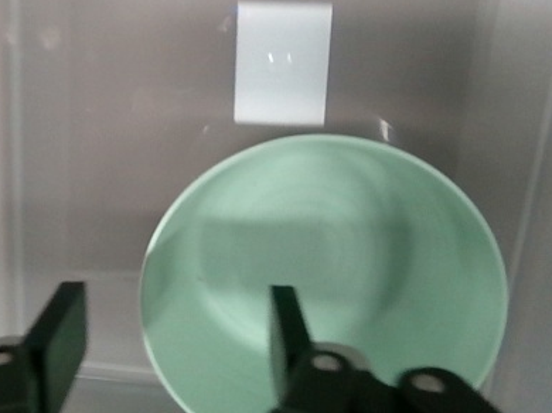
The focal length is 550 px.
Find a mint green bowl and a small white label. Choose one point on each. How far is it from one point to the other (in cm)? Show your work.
Mint green bowl: pixel (387, 253), depth ≈ 22.2 cm
Small white label: pixel (283, 37), depth ≈ 20.9 cm
Difference in the image plane ≈ 9.6 cm
Depth difference = 22.2 - 20.9 = 1.3 cm
Straight-line distance = √(difference in the image plane² + depth difference²) = √(9.6² + 1.3²) = 9.7 cm
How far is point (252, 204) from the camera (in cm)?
22.2
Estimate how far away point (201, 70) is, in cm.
21.4
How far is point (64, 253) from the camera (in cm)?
23.5
